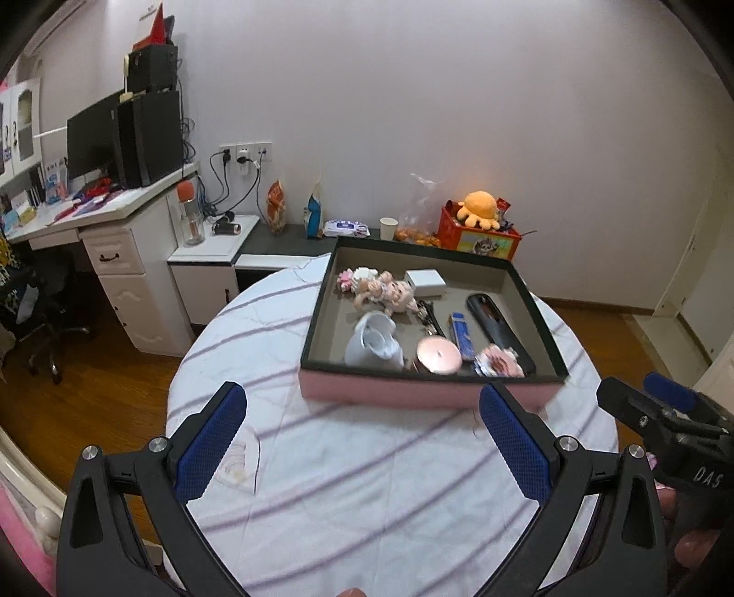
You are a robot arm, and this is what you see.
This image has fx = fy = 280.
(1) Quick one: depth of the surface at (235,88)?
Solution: 33.1 inches.
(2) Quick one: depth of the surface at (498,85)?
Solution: 32.3 inches.
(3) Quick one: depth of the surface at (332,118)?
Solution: 37.9 inches.
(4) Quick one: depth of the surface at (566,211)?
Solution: 46.3 inches.
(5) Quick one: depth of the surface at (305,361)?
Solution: 9.4 inches.
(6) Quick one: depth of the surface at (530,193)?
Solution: 44.6 inches.
